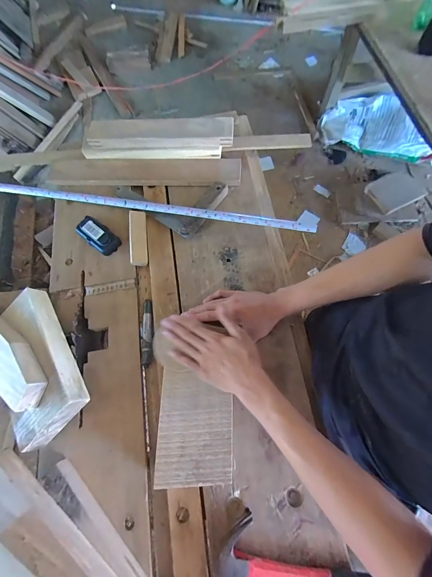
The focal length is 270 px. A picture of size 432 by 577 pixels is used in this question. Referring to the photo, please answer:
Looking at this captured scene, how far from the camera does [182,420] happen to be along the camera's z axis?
0.432 metres

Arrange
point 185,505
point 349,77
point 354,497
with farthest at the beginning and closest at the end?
point 349,77 → point 185,505 → point 354,497

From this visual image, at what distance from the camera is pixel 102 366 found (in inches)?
20.28

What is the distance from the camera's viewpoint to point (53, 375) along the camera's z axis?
0.439 metres

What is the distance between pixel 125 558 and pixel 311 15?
1816 mm

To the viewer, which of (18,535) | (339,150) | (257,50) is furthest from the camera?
(257,50)

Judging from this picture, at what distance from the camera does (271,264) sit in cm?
56.0

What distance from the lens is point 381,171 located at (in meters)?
1.609

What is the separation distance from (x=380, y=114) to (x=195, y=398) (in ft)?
6.570

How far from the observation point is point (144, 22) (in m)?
2.047

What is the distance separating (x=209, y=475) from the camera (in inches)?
15.84

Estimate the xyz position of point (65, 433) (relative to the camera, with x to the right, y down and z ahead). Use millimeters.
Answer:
(-270, 260, 475)

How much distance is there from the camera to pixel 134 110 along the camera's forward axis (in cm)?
188.4

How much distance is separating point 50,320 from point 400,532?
1.920 ft

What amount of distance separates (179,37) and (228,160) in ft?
7.288

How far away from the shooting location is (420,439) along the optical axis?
26.4 centimetres

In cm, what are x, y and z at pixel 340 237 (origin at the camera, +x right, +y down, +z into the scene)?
(69.9, -28.6, 148.9)

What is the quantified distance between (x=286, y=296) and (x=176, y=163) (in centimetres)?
42.0

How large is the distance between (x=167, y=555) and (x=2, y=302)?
0.587m

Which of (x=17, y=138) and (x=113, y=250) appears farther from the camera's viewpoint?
(x=17, y=138)

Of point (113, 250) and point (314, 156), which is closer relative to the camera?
point (113, 250)

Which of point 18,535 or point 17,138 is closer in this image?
point 18,535

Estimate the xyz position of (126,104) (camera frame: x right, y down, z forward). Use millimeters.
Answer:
(-623, -1283, 1858)
